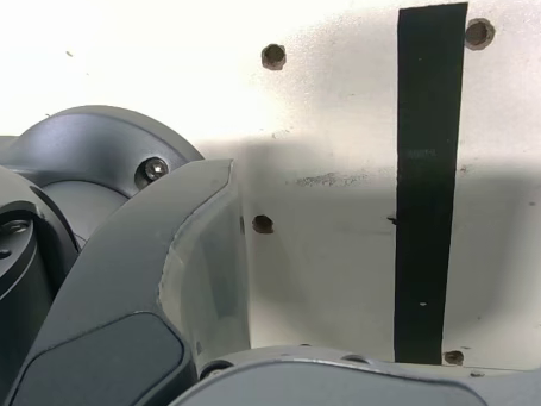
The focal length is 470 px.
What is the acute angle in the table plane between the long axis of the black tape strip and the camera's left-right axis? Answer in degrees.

84

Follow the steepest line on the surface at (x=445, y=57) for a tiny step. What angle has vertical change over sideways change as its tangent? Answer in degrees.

0

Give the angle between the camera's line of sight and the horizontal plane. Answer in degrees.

61

